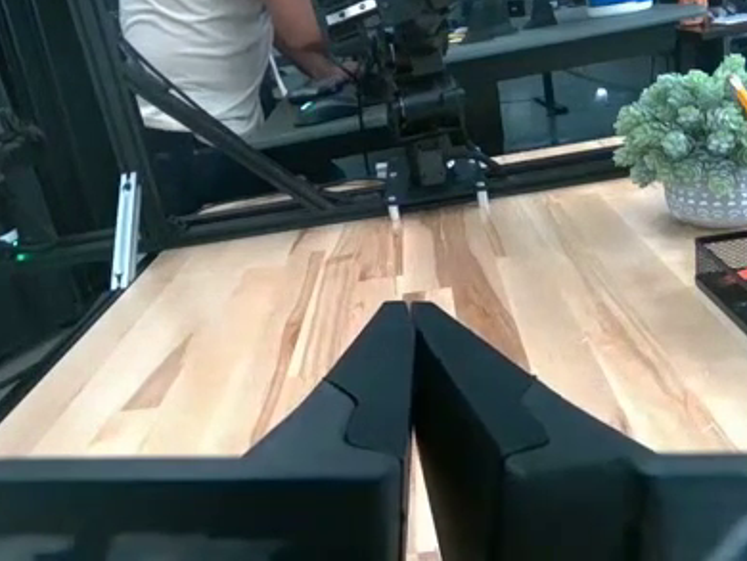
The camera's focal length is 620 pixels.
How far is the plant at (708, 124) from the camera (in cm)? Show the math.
Physical size ≈ 10.0 cm
Edge pixels: (672, 75), (742, 170)
Size in the image = √((742 - 672)² + (170 - 75)²) = 118 px
Depth = focal length × physical size / size in the image = 620 × 10.0 / 118 = 52.5 cm
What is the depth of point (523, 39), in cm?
104.9
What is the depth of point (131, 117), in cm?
73.3
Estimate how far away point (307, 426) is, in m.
0.063
